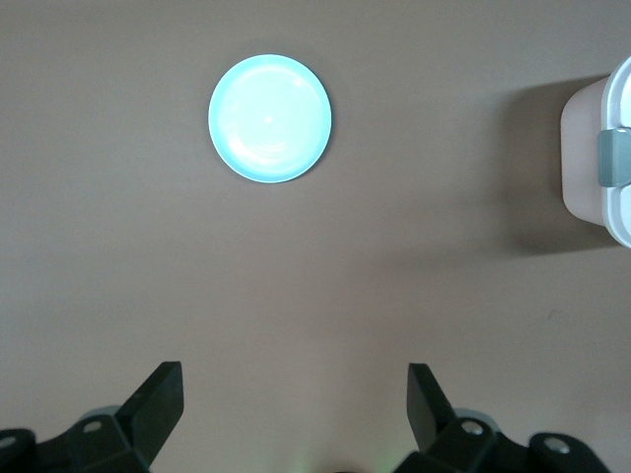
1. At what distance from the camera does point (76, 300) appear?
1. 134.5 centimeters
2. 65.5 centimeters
2. 65.5 centimeters
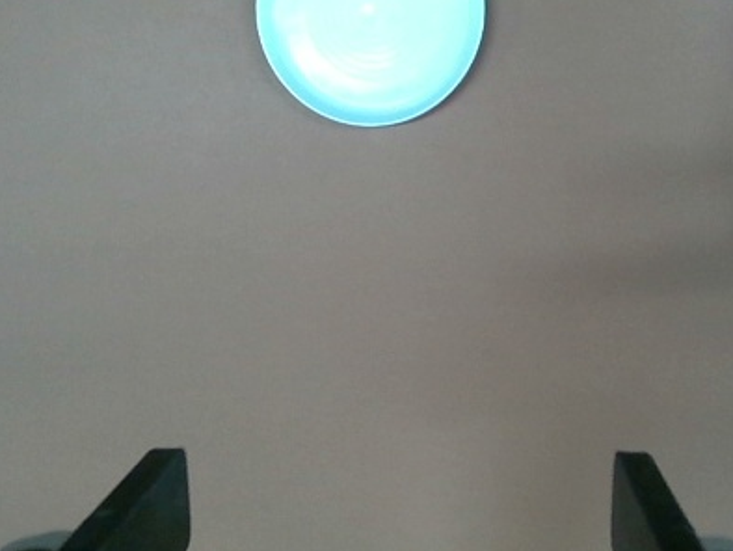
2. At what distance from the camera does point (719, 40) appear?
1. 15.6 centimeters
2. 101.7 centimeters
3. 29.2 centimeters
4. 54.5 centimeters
4. 54.5 centimeters
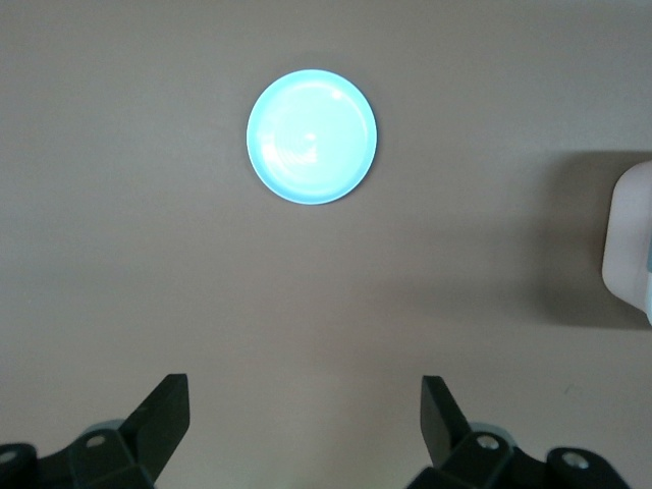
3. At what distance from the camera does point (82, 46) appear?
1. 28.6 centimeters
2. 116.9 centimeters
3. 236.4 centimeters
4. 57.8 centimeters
4. 57.8 centimeters
